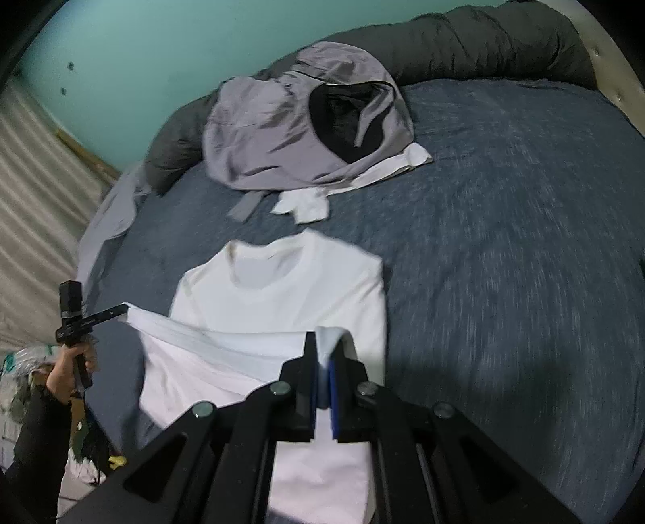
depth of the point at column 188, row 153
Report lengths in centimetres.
78.1 cm
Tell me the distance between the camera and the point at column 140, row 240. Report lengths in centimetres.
80.3 cm
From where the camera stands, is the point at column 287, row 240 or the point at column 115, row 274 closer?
The point at column 287, row 240
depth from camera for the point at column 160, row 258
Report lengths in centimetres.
63.1 cm
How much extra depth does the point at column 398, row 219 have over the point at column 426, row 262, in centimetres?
4.6 cm
